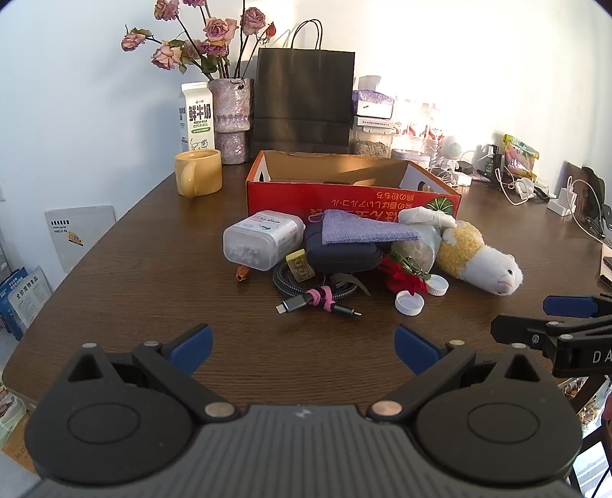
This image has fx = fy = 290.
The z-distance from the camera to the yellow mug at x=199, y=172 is 49.8 cm.
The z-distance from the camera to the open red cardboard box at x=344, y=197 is 39.2 cm.
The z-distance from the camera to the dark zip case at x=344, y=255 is 26.2 cm.
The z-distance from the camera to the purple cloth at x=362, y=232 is 28.3 cm.
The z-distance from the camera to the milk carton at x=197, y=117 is 61.4 cm.
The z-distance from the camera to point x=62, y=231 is 90.7 cm.
